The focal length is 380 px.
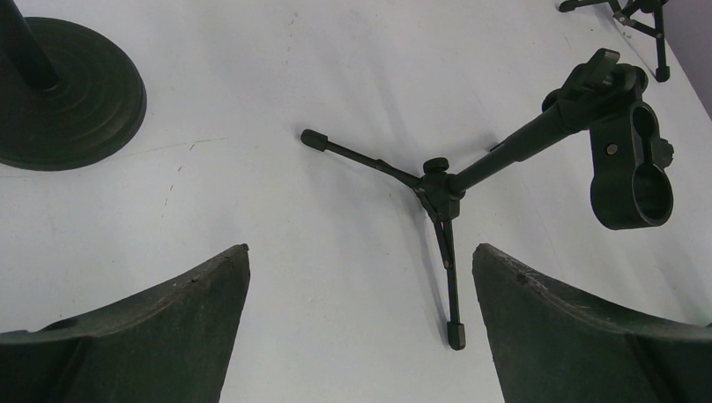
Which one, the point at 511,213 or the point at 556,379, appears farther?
the point at 511,213

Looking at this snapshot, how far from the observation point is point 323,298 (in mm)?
283

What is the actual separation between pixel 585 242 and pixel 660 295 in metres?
0.114

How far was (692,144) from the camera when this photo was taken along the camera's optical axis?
0.530 meters

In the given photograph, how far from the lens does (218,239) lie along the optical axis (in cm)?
27.1

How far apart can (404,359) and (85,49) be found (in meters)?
0.320

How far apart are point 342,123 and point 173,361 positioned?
27.1cm

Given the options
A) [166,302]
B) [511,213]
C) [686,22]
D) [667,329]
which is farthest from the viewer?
[686,22]

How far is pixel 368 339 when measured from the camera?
0.284 m

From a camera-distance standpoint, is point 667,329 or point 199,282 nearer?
point 667,329

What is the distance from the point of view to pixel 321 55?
354mm

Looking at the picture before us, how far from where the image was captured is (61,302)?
0.229 m

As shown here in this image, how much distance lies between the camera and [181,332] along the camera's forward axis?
0.095 meters

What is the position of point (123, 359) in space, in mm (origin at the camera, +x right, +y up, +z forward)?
(-45, -30, 73)

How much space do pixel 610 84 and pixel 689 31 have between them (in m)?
0.674

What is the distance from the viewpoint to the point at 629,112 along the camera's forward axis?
0.163 m

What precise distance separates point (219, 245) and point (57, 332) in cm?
20.5

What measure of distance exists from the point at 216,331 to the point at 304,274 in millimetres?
168

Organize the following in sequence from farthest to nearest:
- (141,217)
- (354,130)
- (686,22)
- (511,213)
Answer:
(686,22), (511,213), (354,130), (141,217)

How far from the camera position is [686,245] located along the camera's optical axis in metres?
0.455

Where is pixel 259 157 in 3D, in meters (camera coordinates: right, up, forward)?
(-0.076, 0.035, 0.301)

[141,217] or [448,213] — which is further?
[448,213]

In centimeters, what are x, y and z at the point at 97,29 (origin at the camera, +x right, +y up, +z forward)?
(-19.5, 13.0, 29.0)
